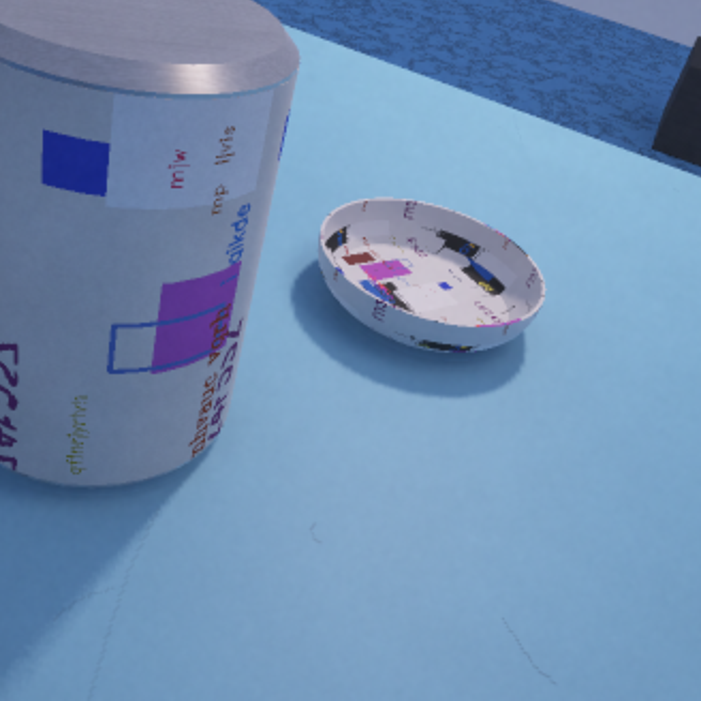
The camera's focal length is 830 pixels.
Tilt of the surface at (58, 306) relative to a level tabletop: 90°
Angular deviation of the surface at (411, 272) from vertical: 90°
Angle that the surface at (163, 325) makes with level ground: 90°
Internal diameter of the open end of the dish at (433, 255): 82 mm
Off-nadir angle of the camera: 54°
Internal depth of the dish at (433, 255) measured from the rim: 17 mm
